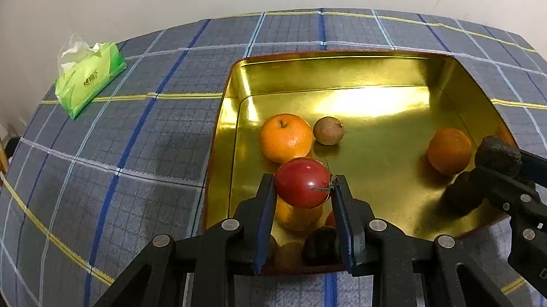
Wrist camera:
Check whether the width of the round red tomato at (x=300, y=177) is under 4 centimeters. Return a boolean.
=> True
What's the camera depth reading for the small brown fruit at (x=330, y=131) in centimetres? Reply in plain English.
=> The depth of the small brown fruit at (x=330, y=131) is 18.6 centimeters.
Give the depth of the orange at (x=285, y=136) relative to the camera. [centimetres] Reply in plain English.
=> The depth of the orange at (x=285, y=136) is 17.1 centimeters.
